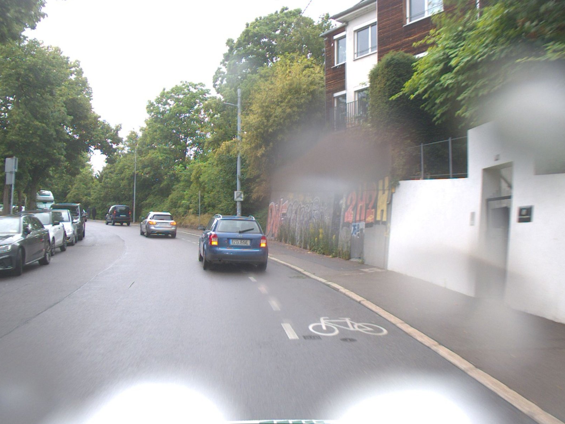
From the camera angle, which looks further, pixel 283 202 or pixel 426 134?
pixel 283 202

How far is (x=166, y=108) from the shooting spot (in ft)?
196

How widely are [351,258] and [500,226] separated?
8.55 metres

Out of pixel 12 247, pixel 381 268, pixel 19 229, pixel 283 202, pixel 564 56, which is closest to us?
pixel 564 56

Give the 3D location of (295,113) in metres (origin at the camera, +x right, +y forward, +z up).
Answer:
(0.66, 29.86, 4.93)

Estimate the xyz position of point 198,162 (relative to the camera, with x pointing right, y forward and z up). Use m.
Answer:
(-8.04, 54.42, 4.54)

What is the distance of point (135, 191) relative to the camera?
63.9m

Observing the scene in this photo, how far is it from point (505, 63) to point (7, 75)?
2163 cm

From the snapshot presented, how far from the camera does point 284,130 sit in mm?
30427

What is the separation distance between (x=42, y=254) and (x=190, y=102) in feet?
144

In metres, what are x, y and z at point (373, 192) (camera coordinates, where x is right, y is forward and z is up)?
(2.67, 16.79, 0.55)

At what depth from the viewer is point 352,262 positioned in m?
17.4

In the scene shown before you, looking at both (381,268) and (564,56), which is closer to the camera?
(564,56)

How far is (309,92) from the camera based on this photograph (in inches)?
1188

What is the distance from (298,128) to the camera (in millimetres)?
29898

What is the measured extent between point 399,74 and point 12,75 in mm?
17955

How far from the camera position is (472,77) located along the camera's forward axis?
11.6 metres

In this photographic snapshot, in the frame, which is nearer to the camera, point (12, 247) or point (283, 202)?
point (12, 247)

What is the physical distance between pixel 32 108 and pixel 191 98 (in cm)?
3230

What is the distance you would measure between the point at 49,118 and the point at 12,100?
2.64 meters

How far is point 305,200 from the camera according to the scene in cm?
2488

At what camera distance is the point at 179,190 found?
176 feet

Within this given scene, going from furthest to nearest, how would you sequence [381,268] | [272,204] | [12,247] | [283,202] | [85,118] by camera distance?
[85,118], [272,204], [283,202], [381,268], [12,247]
